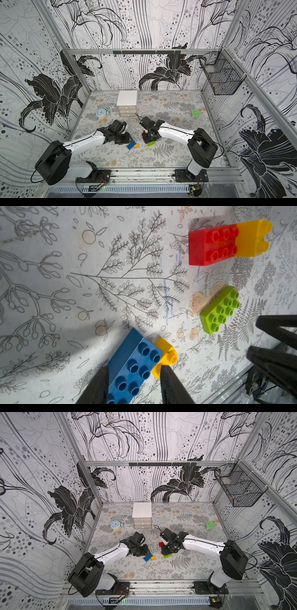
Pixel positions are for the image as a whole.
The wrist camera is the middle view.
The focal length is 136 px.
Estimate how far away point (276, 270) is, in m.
0.26
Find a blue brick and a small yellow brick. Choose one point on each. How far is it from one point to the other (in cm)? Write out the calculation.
Blue brick: pixel (133, 378), depth: about 11.9 cm
Small yellow brick: pixel (165, 356), depth: about 13.3 cm
Offset in the image plane: about 3.4 cm
Depth offset = 13.3 - 11.9 = 1.4 cm
Distance = sqrt(offset in the image plane^2 + depth offset^2) = sqrt(3.4^2 + 1.4^2) = 3.7 cm
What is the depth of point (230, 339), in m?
0.23
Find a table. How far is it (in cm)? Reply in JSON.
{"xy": [42, 278], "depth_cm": 8.8}
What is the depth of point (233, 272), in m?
0.19
